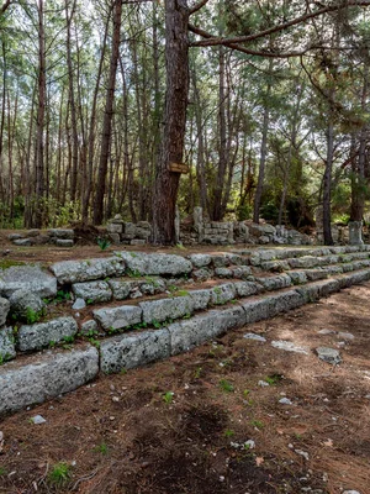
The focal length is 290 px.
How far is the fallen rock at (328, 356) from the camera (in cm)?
269.1
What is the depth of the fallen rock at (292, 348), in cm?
291.6
